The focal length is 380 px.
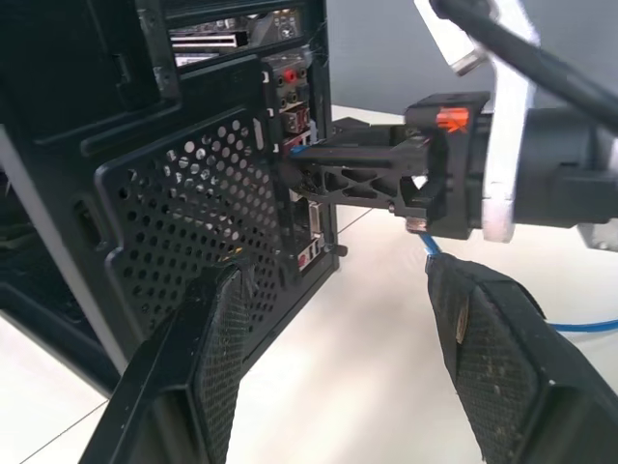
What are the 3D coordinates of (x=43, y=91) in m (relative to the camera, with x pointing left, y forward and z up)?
(0.079, 0.111, 0.043)

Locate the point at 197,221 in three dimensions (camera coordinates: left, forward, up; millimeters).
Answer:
(53, 181, 6)

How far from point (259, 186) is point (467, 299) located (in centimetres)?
15.6

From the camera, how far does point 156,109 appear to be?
14.8cm

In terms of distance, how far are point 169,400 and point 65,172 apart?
0.322 ft

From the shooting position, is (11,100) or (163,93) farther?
(163,93)

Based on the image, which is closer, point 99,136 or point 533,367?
point 533,367

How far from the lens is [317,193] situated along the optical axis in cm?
21.6

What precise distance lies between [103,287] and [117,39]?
89 millimetres

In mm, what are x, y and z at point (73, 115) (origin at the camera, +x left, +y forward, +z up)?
(76, 121, 38)

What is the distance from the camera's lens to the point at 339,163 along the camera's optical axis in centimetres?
18.9

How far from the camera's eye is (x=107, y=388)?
0.790ft

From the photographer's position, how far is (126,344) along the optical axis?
16.0 cm

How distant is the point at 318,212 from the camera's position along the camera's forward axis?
0.279 meters

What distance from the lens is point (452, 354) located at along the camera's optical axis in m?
0.086

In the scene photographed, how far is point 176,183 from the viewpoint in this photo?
0.165 meters

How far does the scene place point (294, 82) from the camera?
0.223 meters

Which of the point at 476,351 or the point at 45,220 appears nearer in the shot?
the point at 476,351

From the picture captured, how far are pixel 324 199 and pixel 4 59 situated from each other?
148mm

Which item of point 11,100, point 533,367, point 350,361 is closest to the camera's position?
point 533,367

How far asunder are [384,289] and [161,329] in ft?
0.844

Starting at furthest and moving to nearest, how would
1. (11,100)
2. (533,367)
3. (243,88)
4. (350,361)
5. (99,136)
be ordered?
(350,361)
(243,88)
(99,136)
(11,100)
(533,367)
